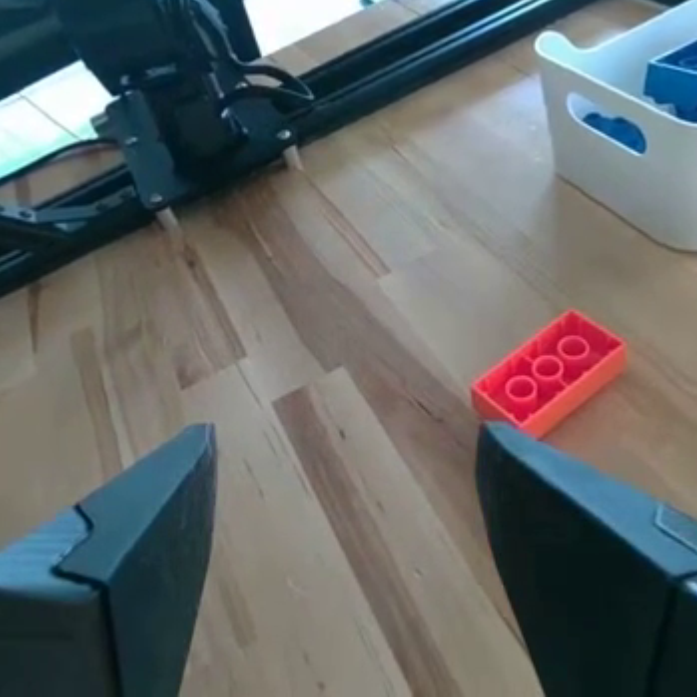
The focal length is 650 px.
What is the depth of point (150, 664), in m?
0.07
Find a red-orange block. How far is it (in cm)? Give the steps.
Pixel: (570, 360)
Opposite edges: (525, 346), (575, 408)
Apparent size = √((575 - 525)² + (408 - 346)²) = 80 px
Actual size ≈ 3.5 cm
Distance = focal length × actual size / apparent size = 650 × 3.5 / 80 = 28.4 cm
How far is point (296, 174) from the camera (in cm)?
49.3
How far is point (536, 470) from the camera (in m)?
0.09
